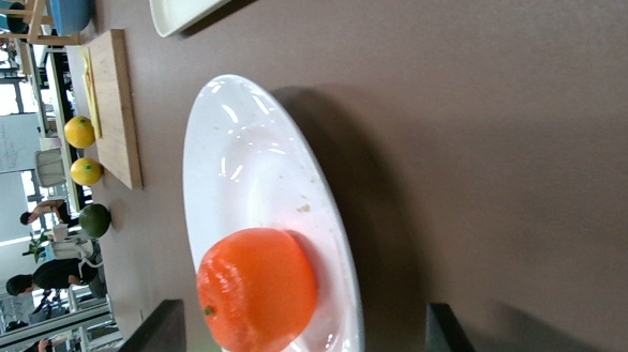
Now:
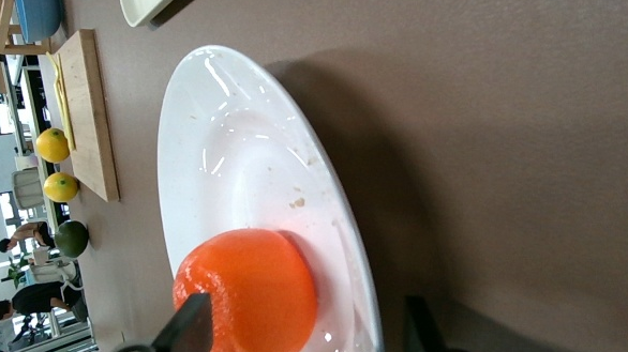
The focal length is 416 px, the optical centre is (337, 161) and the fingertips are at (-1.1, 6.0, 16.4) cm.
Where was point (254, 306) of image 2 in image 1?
[264, 294]
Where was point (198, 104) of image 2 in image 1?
[221, 118]
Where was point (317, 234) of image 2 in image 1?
[319, 236]
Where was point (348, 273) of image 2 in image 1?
[341, 271]
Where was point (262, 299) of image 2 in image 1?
[271, 288]
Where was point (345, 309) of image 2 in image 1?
[339, 300]
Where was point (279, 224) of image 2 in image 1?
[287, 224]
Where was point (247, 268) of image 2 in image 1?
[259, 262]
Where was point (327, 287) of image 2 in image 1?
[325, 280]
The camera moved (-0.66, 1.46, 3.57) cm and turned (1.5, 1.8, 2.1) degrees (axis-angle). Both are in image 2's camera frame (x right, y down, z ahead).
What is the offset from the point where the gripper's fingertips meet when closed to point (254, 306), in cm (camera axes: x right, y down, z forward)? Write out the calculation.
In image 1: (264, 294)
Lens distortion: small
Without the rotation = (264, 294) rotated by (-1.5, -1.8, -2.1) degrees = (255, 310)
Parallax in y = 310 - 306 = 4 px, too small to triangulate
Depth by eye: about 18.7 cm
Right of the camera = (x - centre x) * depth / focal length = (254 - 337) * 18.7 / 416 = -3.7 cm
Down from the camera = (y - centre y) * depth / focal length = (306 - 161) * 18.7 / 416 = 6.5 cm
Offset = (right, down, depth) - fingertips = (-3.7, 6.5, 18.7) - (-1.1, 6.0, 16.4) = (-2.6, 0.5, 2.3) cm
Would closing now pinch that exact spot? no
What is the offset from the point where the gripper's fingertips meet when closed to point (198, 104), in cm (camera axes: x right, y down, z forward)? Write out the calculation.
In image 1: (221, 118)
Lens distortion: small
Without the rotation = (221, 118) rotated by (-1.5, -1.8, -2.1) degrees = (206, 133)
Parallax in y = 133 - 104 = 29 px
Pixels from centre = 133 - 161 = -28 px
Depth = (focal length * move down - pixels from centre * move ahead) / parallax = (416 * 1.46 - (-28) * 3.57) / 29 = (607.36 - (-99.96)) / 29 = 707.32 / 29 = 24.4 cm
Right of the camera = (x - centre x) * depth / focal length = (198 - 337) * 24.4 / 416 = -8.2 cm
Down from the camera = (y - centre y) * depth / focal length = (104 - 161) * 24.4 / 416 = -3.3 cm
Offset = (right, down, depth) - fingertips = (-8.2, -3.3, 24.4) - (-1.1, 6.0, 16.4) = (-7.1, -9.3, 8.0) cm
Would closing now pinch that exact spot? no
